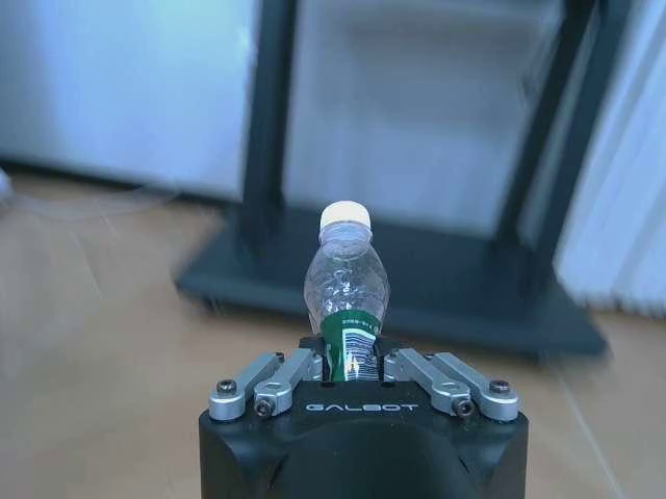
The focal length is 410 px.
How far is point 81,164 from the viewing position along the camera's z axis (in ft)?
3.377

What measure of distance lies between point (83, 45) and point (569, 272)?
1163mm

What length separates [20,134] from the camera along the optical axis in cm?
101.5

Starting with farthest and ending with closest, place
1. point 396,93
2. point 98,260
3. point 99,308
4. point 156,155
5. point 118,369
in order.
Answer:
point 156,155
point 396,93
point 98,260
point 99,308
point 118,369

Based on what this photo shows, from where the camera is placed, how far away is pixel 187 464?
0.437 meters

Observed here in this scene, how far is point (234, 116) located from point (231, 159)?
101mm

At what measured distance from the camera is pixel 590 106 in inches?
23.51

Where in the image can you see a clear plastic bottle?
[346, 301]

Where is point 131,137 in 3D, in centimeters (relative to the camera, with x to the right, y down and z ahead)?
(-48.1, -28.3, 98.6)

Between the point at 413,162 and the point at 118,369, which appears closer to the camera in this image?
the point at 118,369

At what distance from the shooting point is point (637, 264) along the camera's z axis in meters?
0.807

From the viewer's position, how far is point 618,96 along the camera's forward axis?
0.704 m

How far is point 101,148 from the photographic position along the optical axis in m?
1.005

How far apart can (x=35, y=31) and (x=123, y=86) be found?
0.215m

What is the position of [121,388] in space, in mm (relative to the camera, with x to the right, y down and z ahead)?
(-259, 169, 506)

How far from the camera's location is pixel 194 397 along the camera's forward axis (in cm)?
51.3

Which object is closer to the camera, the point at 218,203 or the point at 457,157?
the point at 457,157

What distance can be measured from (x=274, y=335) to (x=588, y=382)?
49.8cm
